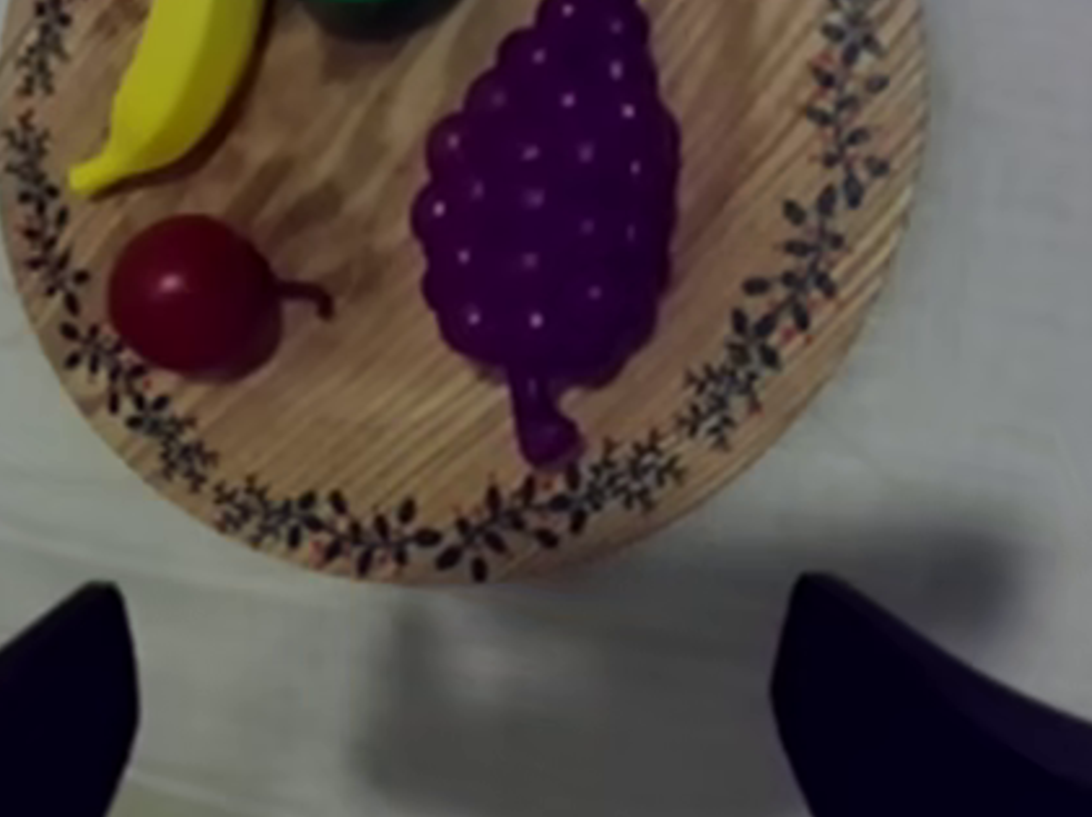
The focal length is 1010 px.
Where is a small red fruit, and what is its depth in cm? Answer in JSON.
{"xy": [193, 286], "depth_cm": 29.4}
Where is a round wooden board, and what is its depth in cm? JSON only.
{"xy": [338, 455], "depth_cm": 32.4}
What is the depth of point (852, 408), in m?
0.277
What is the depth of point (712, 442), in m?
0.280
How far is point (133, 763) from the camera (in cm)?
37.6
